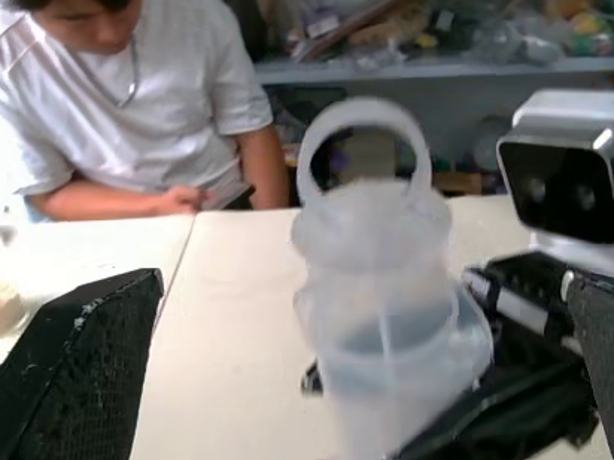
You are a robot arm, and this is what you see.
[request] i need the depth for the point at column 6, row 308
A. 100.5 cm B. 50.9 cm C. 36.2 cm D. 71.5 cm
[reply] B
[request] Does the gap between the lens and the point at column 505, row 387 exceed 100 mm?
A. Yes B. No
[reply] A
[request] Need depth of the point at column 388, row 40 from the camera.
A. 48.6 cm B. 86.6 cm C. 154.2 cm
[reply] C
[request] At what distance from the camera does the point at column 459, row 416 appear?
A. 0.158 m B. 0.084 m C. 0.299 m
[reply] A
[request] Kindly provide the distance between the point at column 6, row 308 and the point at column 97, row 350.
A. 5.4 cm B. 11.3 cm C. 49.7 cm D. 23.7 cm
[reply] C
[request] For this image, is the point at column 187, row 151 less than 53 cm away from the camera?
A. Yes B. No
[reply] B
